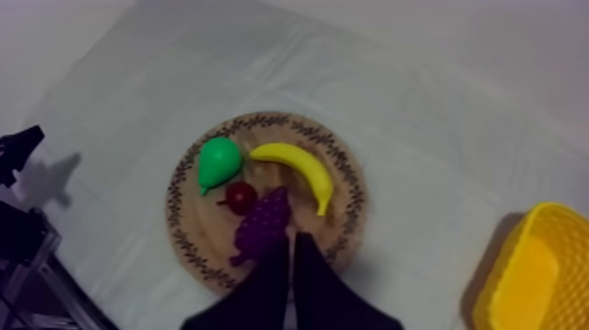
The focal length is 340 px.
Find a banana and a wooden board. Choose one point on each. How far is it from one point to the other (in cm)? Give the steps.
Banana: pixel (285, 154), depth ≈ 49.3 cm
Wooden board: pixel (203, 224), depth ≈ 49.2 cm
Difference across the image ≈ 16.2 cm
Depth difference = 49.3 - 49.2 = 0.1 cm
Straight-line distance = sqrt(difference across the image^2 + depth difference^2) = sqrt(16.2^2 + 0.1^2) = 16.2 cm
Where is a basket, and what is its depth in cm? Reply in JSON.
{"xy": [535, 293], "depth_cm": 40.5}
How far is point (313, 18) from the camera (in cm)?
66.0
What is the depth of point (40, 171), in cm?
56.0
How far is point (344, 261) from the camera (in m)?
0.445
